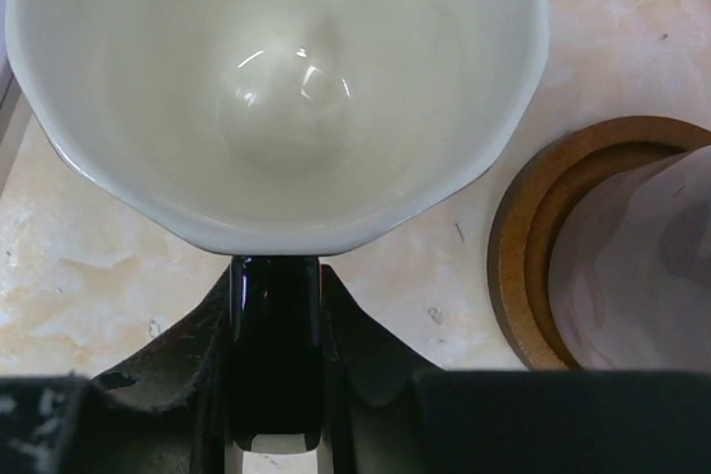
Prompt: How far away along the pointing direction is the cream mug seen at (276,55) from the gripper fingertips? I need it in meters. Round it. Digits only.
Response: 0.05

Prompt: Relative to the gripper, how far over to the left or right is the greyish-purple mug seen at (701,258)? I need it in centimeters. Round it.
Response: 9 right

